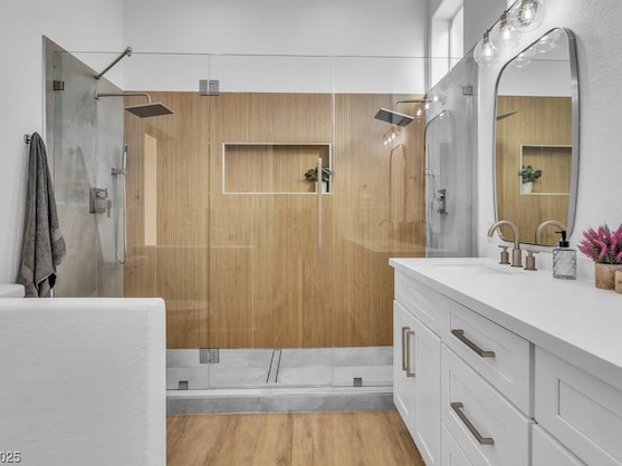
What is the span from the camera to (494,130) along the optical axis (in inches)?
83.1

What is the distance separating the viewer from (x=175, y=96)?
2.38 metres

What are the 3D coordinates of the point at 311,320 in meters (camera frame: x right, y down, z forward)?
(0.00, 0.54, 2.47)

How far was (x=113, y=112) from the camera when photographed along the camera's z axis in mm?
2382

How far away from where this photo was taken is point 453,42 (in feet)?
10.1

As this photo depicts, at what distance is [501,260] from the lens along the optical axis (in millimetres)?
1901

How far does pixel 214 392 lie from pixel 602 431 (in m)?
2.09

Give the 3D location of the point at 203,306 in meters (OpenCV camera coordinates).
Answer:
(-0.65, 0.44, 2.43)

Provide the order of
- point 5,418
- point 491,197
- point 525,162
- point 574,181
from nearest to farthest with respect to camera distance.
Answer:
point 5,418 → point 574,181 → point 525,162 → point 491,197

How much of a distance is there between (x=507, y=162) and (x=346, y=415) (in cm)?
161

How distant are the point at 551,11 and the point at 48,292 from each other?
262 cm

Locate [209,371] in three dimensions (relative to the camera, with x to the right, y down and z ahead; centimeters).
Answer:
(-61, 83, 241)

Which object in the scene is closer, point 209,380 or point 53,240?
point 53,240

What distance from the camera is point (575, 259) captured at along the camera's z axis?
1.44 meters

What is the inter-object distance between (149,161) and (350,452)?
1911 millimetres

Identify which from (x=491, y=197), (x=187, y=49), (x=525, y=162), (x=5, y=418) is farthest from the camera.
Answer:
(x=187, y=49)

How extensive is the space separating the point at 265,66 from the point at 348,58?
55 centimetres

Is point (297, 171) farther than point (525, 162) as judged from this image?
Yes

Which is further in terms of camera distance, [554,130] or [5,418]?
[554,130]

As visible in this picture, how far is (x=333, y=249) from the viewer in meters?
2.44

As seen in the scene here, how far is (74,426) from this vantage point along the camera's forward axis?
1110mm

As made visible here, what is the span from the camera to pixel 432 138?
239 centimetres

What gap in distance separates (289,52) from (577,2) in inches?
81.3
